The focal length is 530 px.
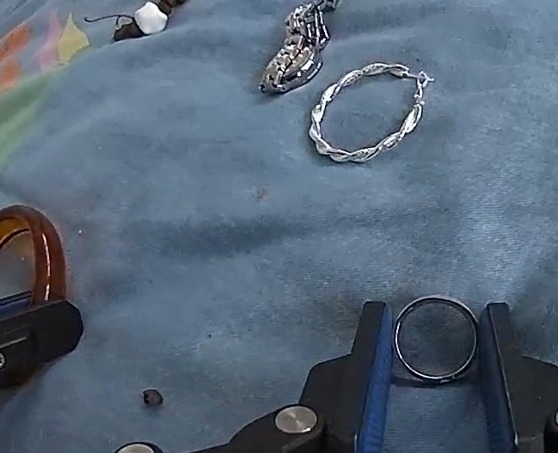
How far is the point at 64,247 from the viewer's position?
0.196 meters

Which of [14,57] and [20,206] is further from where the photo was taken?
[14,57]

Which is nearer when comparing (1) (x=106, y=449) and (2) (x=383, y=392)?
(2) (x=383, y=392)

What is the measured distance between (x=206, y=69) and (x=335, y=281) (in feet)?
0.407

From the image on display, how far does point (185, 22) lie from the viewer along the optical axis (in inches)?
9.75

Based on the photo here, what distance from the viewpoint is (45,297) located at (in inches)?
6.78

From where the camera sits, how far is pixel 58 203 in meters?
0.212

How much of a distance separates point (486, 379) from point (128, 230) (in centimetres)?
13.1

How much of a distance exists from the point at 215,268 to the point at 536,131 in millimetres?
99

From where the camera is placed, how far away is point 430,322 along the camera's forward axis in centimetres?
11.7

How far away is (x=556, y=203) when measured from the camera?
11.6 centimetres

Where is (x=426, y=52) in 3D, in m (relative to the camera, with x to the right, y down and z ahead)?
(0.047, -0.058, 0.165)

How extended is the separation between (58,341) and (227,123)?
0.096 metres

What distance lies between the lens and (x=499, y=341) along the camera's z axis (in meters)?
0.094

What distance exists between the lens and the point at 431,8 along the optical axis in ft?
0.577

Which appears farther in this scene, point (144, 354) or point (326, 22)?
point (326, 22)

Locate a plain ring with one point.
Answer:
[434, 351]

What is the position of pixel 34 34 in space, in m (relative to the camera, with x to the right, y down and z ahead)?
(-0.186, -0.129, 0.340)
